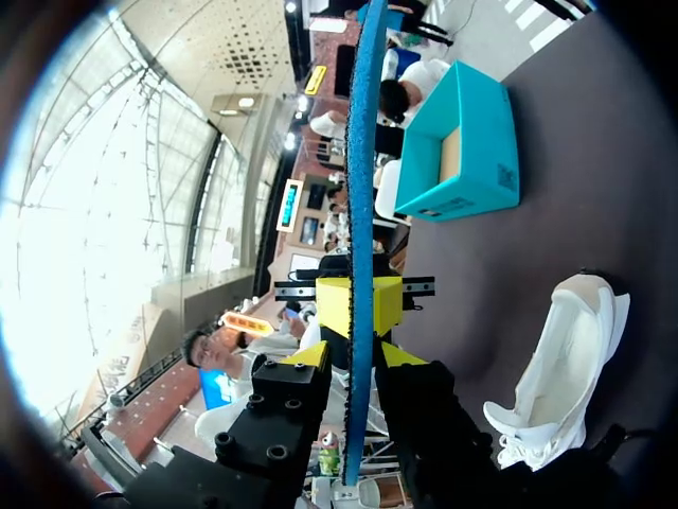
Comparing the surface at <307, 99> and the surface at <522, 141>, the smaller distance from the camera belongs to the surface at <522, 141>.
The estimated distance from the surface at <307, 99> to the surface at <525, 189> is 706 centimeters.
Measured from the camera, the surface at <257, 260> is 710 centimeters away.
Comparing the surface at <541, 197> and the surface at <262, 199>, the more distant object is the surface at <262, 199>.
